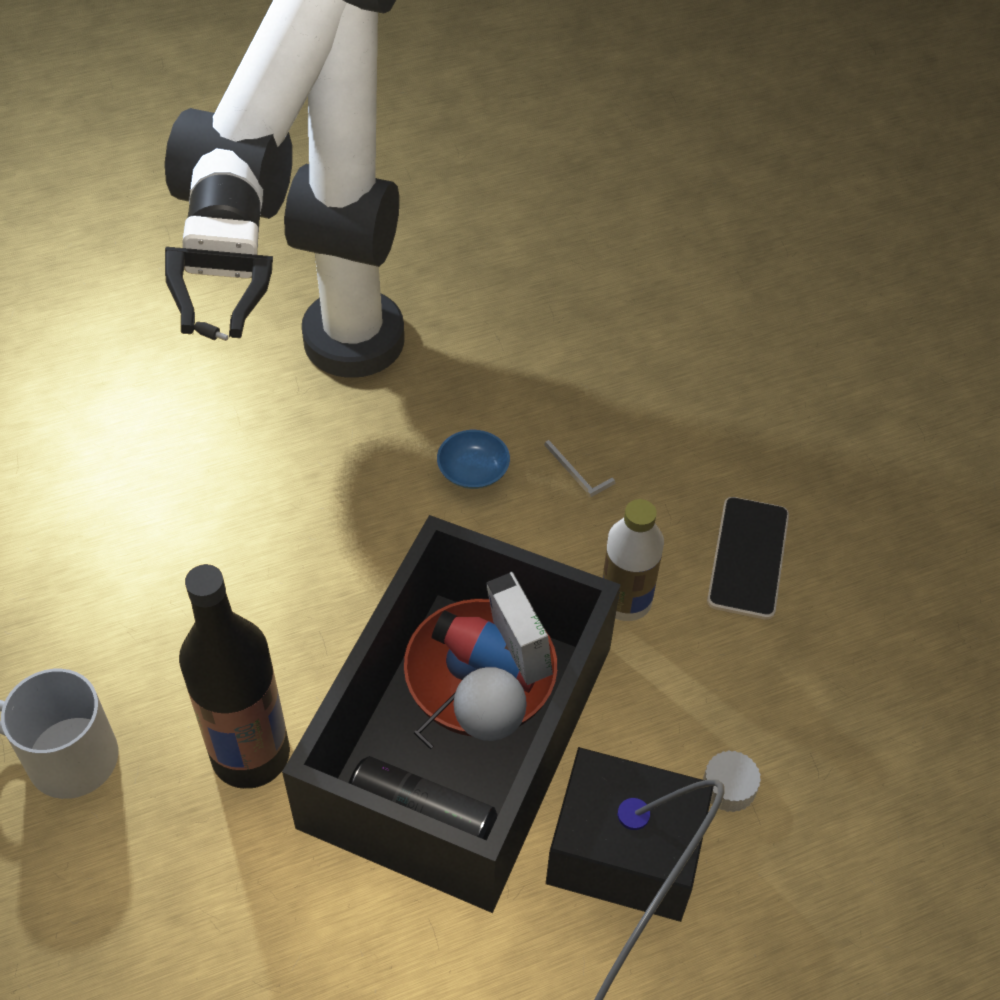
1. How far from the box located at (520, 628) is the bottle located at (476, 644)?
A) 0.08 m
B) 0.15 m
A) 0.08 m
2. whether the box located at (520, 628) is farther from the viewer than the bowl located at (473, 459)
A) No
B) Yes
A) No
3. What's the camera depth reading for the surface at (644, 837)?
A) 1.23 m
B) 2.28 m
C) 4.22 m
D) 7.81 m
A) 1.23 m
4. Between the hex key located at (430, 720) and the bowl located at (473, 459), what's the distance?
A) 0.24 m
B) 0.36 m
B) 0.36 m
5. The hex key located at (430, 720) and the surface at (494, 448): which of them is farther from the lens?
A) the hex key located at (430, 720)
B) the surface at (494, 448)
B) the surface at (494, 448)
6. Which is closer to the camera if you compare the surface at (380, 773) and the surface at (774, 14)?
A) the surface at (774, 14)
B) the surface at (380, 773)
B) the surface at (380, 773)
7. What's the camera's distance to the bottle located at (476, 644)?
A) 2.59 m
B) 0.69 m
C) 5.02 m
D) 1.33 m
D) 1.33 m
